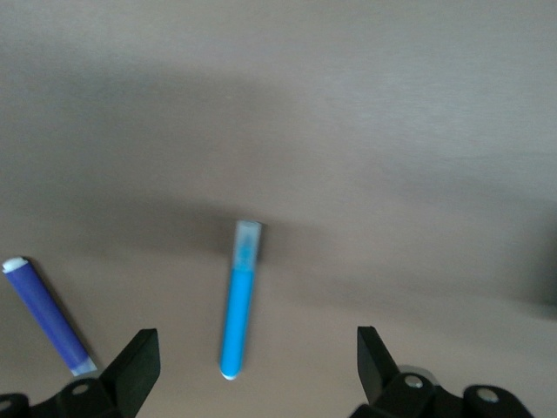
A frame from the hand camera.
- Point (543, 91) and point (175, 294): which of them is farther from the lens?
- point (175, 294)
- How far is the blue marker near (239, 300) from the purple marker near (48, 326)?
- 14.7 centimeters
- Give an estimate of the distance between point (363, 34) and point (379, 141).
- 6.4 centimeters
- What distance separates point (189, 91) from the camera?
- 20.9 centimeters
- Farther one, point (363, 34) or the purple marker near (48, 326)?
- the purple marker near (48, 326)
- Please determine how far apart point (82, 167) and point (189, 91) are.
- 9.0 centimeters
